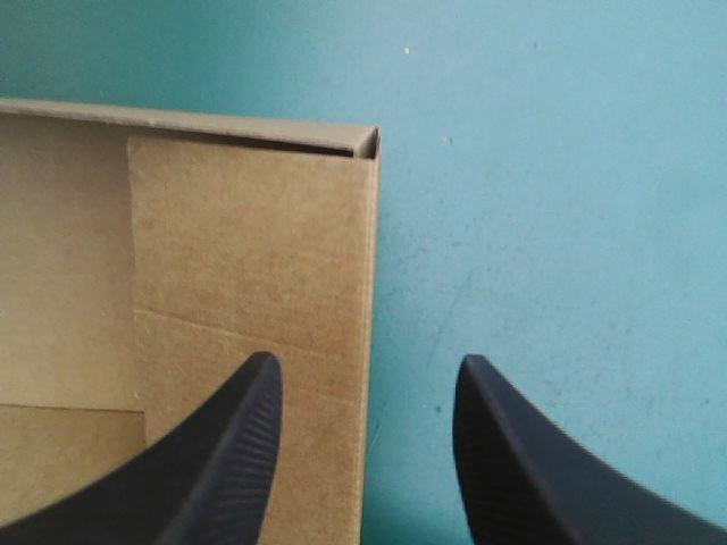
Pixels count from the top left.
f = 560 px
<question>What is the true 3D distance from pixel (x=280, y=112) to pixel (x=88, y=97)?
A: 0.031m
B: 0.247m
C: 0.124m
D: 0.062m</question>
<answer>C</answer>
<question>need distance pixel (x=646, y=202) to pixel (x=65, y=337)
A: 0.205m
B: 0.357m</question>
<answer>B</answer>
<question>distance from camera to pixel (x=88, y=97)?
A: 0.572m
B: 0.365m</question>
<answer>B</answer>
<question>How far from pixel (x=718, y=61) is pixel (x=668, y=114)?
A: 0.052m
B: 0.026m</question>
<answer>A</answer>
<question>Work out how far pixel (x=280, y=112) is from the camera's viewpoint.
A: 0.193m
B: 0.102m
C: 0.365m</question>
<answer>C</answer>
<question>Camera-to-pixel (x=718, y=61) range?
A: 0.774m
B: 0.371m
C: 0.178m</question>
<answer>B</answer>
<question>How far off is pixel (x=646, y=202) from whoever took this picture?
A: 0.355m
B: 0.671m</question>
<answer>A</answer>
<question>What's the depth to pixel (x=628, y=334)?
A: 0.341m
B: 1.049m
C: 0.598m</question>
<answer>A</answer>
